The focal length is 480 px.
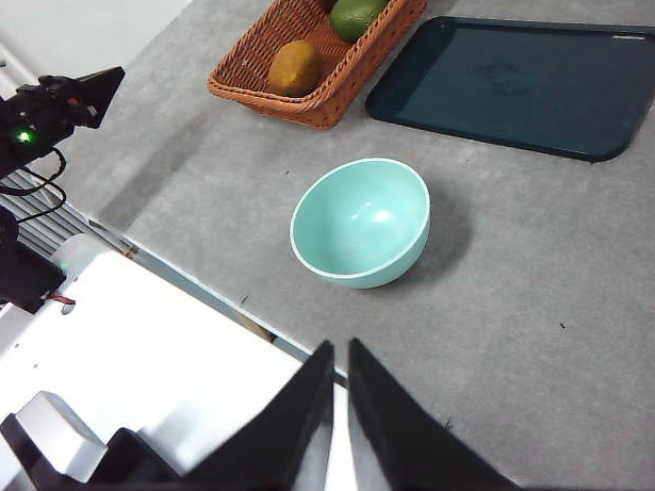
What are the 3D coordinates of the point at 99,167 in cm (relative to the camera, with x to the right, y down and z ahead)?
(-32.4, -11.1, 69.5)

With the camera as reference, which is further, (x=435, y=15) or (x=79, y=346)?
(x=435, y=15)

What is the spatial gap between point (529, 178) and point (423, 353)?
0.588ft

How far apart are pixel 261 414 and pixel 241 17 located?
81.7 cm

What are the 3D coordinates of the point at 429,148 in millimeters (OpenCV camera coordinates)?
(102, -97, 475)

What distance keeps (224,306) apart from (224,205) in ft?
0.432

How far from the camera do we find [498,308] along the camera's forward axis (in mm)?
360

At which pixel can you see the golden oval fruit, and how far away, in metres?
[295,67], 0.546 metres

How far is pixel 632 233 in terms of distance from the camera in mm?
352

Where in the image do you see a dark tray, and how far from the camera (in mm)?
(522, 82), 468 mm

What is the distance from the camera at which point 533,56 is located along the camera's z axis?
48.1cm

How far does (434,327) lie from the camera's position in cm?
37.1

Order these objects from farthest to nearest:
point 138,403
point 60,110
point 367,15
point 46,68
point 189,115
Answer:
point 46,68
point 189,115
point 367,15
point 60,110
point 138,403

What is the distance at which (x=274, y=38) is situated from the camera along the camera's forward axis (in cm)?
62.9

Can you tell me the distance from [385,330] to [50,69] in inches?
54.76

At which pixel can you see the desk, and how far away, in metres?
[543,295], 0.352 metres

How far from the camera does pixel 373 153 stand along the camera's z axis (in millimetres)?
503

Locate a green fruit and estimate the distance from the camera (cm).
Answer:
[359,12], 55.2 cm

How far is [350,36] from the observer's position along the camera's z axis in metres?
0.577

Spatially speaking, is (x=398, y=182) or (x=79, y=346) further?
(x=79, y=346)

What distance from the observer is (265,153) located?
569 mm
